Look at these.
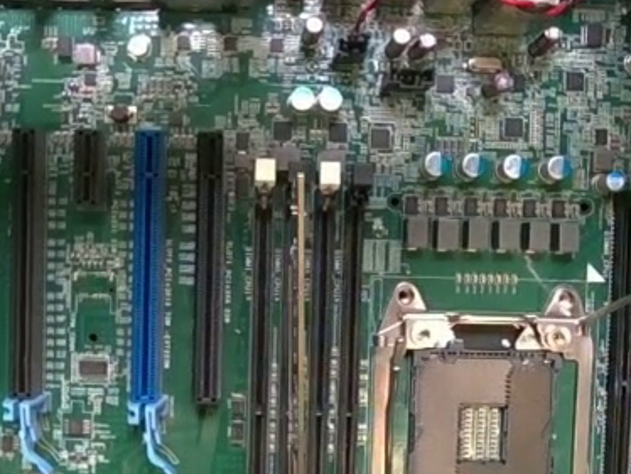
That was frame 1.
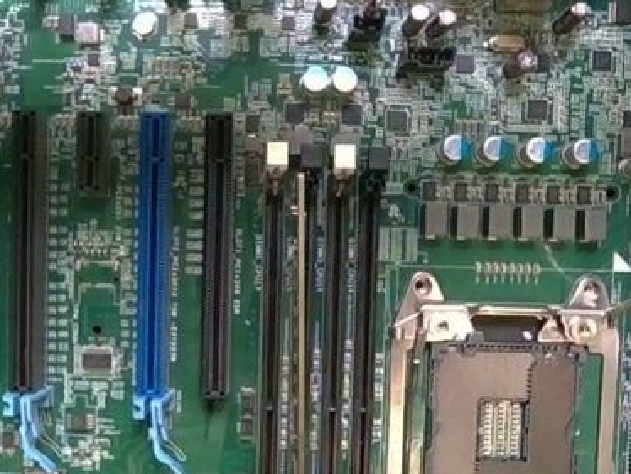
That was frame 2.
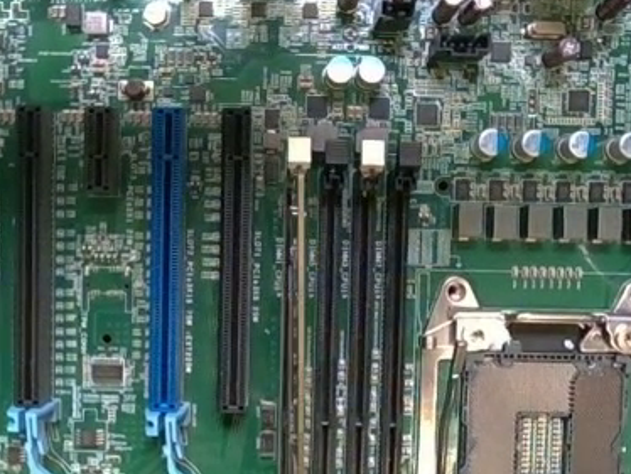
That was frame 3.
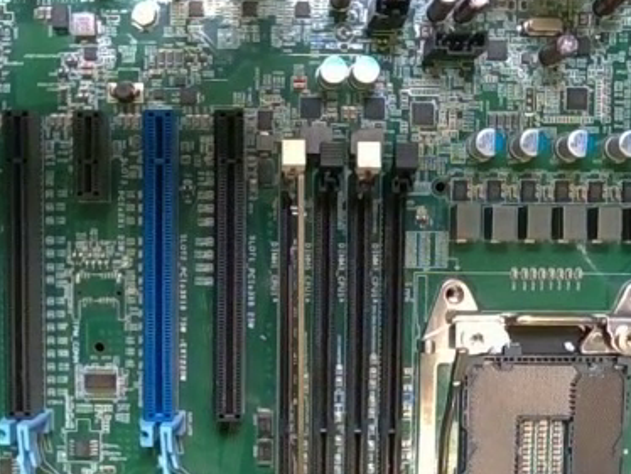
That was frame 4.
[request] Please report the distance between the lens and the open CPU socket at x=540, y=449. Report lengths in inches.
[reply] 8.1 inches
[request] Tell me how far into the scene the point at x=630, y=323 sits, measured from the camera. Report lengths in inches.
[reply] 8.2 inches
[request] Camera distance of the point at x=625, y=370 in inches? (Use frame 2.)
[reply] 9.1 inches
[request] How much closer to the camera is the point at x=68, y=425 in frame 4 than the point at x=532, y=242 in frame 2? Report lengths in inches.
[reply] 1.3 inches
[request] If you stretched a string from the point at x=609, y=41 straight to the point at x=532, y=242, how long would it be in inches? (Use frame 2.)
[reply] 2.8 inches
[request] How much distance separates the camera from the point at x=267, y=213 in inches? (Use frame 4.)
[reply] 7.9 inches
